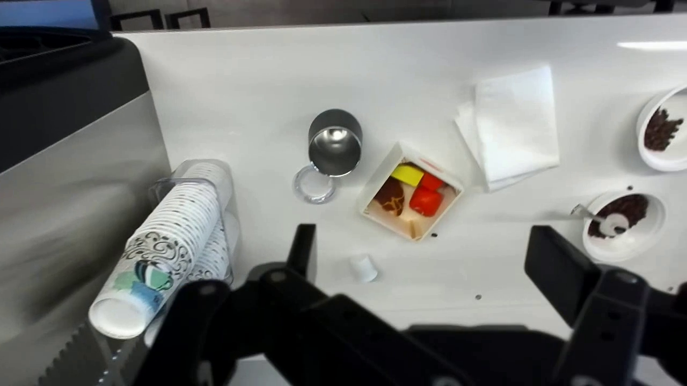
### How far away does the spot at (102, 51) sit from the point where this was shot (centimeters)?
It's about 51.2 centimeters away.

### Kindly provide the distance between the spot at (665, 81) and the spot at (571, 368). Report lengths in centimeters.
Roughly 78.8 centimeters.

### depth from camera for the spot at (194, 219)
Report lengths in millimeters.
572 millimeters or so.

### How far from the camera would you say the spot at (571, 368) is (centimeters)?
Looks like 7.3 centimeters.

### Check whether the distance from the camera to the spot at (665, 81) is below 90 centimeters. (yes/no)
Yes.

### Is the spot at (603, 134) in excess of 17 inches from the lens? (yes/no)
Yes.

